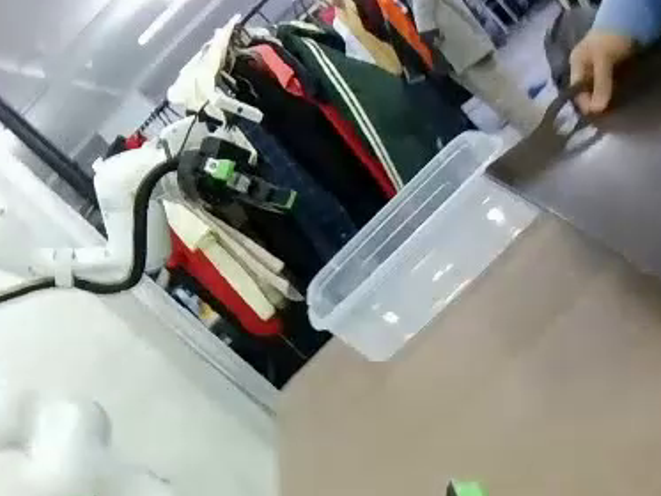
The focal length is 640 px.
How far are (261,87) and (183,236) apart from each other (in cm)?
52.6

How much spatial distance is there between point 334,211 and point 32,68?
2.800 m

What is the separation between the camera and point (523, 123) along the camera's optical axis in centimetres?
330.1

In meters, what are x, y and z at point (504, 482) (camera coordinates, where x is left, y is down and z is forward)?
(-0.136, 0.175, 0.454)

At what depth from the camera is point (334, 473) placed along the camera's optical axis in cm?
67.9

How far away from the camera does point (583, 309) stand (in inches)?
21.70

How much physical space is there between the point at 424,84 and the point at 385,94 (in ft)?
5.921

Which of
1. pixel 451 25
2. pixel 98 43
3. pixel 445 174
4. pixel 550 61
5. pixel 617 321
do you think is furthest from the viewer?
pixel 98 43

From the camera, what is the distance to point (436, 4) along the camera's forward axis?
10.267 ft

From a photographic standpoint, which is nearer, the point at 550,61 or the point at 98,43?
the point at 550,61

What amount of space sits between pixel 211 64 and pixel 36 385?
1.185 meters

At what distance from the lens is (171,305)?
7.535 feet

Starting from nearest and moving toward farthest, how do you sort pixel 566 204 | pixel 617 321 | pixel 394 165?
1. pixel 617 321
2. pixel 566 204
3. pixel 394 165

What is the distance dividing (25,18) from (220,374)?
232.9cm

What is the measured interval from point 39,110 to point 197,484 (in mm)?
3467

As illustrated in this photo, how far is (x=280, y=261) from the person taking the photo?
2083 millimetres

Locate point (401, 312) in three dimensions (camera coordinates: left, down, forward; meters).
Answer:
(-0.086, 0.077, 0.765)

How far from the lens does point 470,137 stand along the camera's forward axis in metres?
0.861

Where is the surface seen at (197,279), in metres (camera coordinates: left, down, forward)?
(0.453, 0.103, 2.152)

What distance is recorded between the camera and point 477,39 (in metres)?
3.170

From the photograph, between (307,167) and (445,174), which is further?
(307,167)

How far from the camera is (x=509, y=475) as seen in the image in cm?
45.6

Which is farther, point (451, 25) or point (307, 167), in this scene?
point (451, 25)
